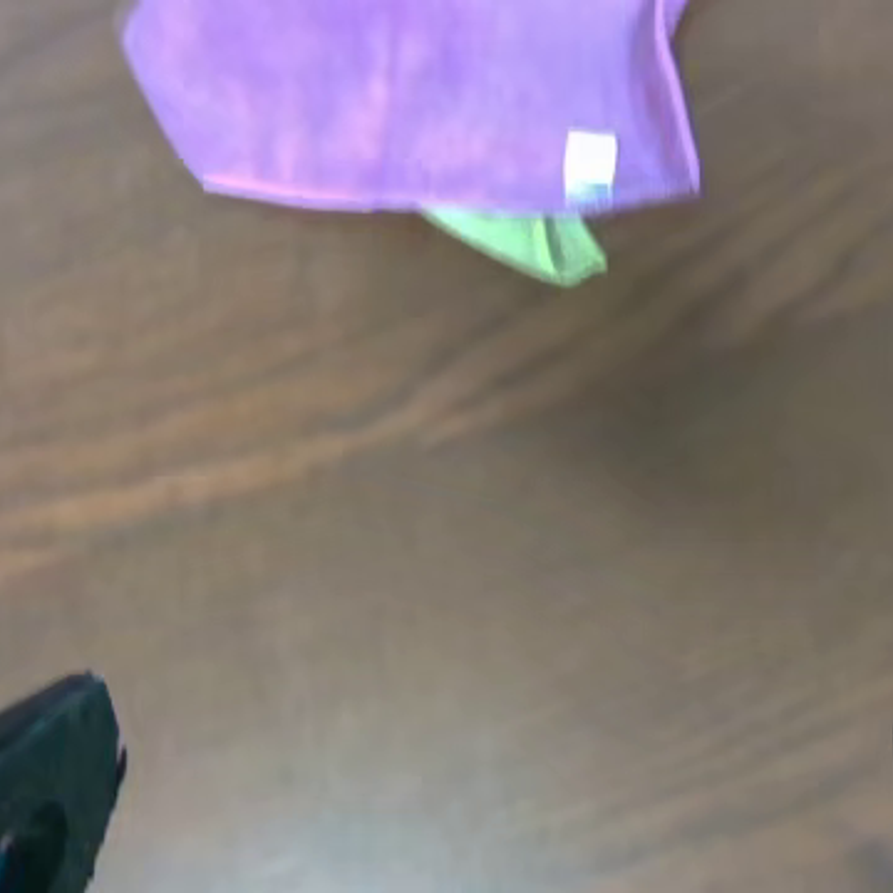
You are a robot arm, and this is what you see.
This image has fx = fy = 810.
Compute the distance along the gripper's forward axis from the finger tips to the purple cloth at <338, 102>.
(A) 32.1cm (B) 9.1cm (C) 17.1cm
A
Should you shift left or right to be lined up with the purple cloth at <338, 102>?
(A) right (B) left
B
